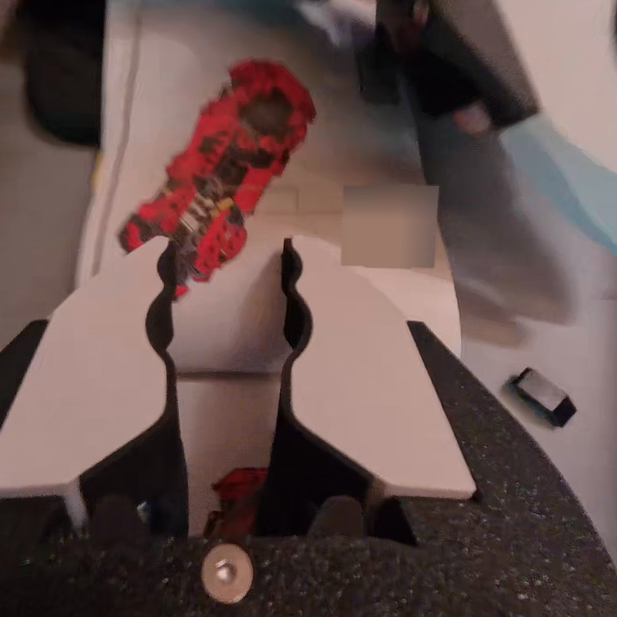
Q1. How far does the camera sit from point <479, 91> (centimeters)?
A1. about 11.6 cm

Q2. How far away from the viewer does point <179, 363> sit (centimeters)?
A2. about 14.8 cm

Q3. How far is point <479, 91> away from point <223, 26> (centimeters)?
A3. about 13.0 cm

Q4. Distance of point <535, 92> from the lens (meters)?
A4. about 0.110 m

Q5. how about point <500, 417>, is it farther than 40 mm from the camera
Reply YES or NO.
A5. YES

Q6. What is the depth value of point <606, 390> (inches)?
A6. about 6.3 in

